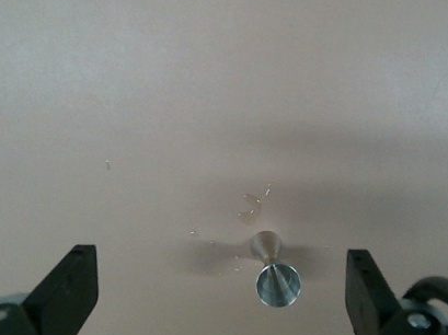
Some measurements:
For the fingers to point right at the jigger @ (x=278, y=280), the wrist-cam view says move down.
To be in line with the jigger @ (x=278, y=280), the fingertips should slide 4.3 centimeters to the right.
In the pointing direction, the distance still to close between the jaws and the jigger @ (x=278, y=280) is 28.7 centimeters.
